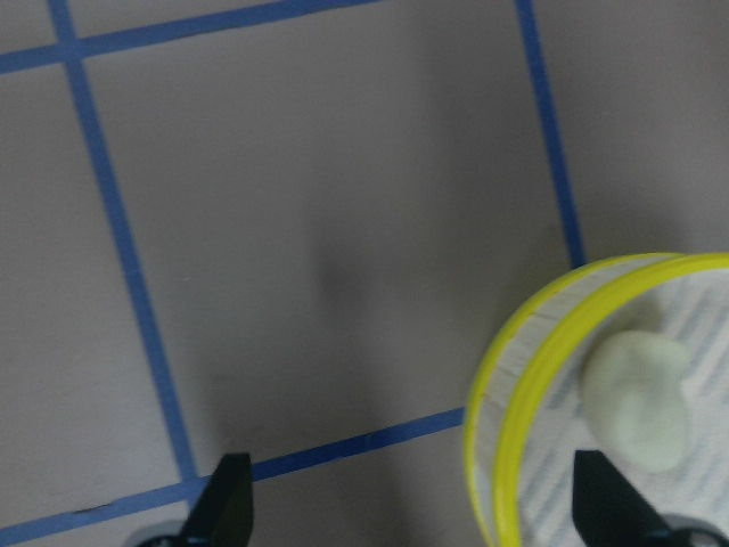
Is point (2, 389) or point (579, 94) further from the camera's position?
point (579, 94)

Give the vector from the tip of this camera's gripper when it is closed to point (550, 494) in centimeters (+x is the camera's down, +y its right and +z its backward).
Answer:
(3.2, 6.2, -5.5)

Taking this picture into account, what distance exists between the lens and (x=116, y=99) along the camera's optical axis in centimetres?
27.2

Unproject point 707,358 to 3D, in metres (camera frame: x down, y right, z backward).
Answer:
(0.036, 0.143, -0.221)

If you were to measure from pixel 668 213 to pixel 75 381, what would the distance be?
34.4 cm

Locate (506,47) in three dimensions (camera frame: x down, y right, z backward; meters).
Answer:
(-0.126, 0.076, -0.294)

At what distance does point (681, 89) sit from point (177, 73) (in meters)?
0.28

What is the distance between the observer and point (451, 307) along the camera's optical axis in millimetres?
296

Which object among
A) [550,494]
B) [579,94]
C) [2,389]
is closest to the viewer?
[550,494]

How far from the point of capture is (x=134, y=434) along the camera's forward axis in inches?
11.04

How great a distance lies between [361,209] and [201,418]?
5.63 inches

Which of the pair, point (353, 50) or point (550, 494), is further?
point (353, 50)

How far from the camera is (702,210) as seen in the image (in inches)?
12.27

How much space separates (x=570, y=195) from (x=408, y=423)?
0.16 meters

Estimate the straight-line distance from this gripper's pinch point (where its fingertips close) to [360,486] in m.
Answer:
0.15

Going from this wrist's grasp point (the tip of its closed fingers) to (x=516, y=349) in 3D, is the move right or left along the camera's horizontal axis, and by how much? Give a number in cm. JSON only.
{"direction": "right", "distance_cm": 5.6}

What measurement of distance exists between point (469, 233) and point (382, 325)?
0.07m

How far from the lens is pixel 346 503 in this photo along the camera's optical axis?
0.965 ft

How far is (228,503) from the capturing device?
4.86 inches

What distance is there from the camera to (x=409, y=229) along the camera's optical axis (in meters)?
0.29

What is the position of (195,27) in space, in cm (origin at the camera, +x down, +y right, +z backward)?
(-12.8, -9.1, -27.5)

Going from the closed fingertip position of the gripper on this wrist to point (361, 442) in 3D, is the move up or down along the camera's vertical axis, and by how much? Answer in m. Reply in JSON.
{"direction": "down", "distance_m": 0.036}

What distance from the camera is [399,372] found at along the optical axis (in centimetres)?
29.4

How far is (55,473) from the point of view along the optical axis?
0.28 metres

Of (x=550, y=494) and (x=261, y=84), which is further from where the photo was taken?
(x=261, y=84)

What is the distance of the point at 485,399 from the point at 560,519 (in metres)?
0.06

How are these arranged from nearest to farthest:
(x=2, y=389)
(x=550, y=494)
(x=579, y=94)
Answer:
1. (x=550, y=494)
2. (x=2, y=389)
3. (x=579, y=94)
